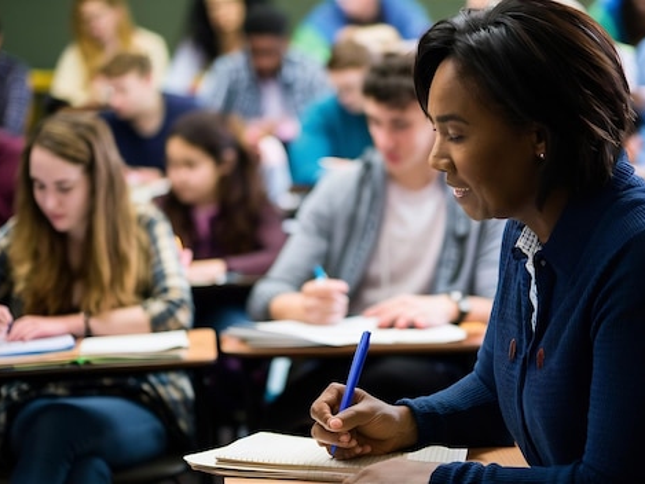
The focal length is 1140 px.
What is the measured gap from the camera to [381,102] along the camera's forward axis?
10.6ft

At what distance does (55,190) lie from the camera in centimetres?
298

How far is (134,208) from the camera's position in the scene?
3.10 meters

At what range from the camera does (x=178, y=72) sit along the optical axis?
7.46m

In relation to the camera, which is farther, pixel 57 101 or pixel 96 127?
pixel 57 101

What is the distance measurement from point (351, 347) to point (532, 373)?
1273 millimetres

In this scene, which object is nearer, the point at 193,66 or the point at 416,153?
the point at 416,153

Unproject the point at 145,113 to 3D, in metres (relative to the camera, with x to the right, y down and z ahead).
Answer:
(-0.88, -0.64, 5.70)

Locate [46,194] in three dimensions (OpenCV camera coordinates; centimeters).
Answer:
(-72, -12, 299)

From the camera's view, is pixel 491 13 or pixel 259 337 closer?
pixel 491 13

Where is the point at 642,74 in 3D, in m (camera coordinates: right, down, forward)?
(1.72, -0.90, 6.06)

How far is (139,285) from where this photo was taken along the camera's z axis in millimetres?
3037

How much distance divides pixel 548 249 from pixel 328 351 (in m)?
1.31

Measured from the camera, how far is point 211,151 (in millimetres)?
4399

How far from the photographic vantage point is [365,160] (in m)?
3.36

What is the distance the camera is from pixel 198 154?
4366mm

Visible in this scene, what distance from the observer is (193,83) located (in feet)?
24.2

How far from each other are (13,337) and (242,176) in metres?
1.64

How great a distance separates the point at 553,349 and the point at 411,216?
198 cm

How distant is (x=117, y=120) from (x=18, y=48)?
2.80 m

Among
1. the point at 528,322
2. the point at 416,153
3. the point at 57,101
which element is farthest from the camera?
the point at 57,101

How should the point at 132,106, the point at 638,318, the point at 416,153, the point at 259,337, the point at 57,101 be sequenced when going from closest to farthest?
the point at 638,318
the point at 259,337
the point at 416,153
the point at 132,106
the point at 57,101

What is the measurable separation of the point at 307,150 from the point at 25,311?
2.80m
